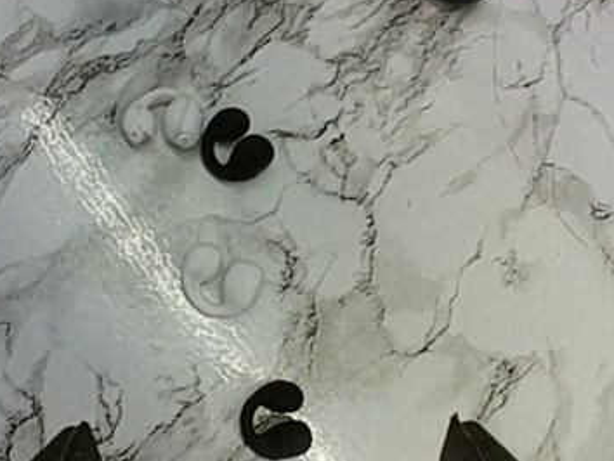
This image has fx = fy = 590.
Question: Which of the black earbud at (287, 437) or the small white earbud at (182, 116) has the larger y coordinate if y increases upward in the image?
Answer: The small white earbud.

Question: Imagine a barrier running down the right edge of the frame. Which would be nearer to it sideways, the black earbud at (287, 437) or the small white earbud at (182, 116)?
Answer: The black earbud.

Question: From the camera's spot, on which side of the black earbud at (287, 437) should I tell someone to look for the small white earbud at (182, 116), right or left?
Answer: Left.

